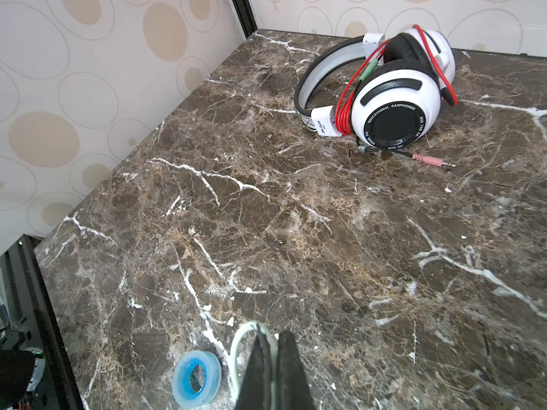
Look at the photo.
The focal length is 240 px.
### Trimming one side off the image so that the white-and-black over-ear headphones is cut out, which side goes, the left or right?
right

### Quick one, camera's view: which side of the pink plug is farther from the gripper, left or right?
right

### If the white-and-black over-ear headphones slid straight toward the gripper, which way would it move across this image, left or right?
left

